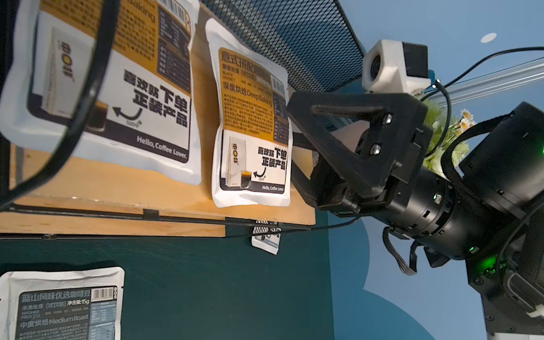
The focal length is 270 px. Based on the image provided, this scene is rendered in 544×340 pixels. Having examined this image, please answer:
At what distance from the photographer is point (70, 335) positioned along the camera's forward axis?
0.790ft

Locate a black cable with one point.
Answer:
(96, 86)

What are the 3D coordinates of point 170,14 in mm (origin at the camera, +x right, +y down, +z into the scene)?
(-60, -86, 181)

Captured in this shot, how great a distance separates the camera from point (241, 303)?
1.431 feet

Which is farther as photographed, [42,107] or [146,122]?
[146,122]

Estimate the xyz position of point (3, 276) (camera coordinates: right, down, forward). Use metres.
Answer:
(-0.217, 0.081, 0.218)

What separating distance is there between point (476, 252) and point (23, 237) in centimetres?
37.7

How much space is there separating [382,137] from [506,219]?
0.126 meters

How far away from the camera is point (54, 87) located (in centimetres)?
12.1

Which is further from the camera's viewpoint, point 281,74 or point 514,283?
point 281,74

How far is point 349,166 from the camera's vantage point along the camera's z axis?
7.07 inches

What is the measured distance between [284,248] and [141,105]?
0.466 m

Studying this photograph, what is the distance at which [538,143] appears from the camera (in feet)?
0.580

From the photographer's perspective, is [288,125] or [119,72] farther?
[288,125]

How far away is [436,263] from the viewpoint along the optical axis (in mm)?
227

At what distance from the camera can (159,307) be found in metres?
0.320

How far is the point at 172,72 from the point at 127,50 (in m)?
0.027

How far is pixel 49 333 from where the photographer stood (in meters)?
0.230
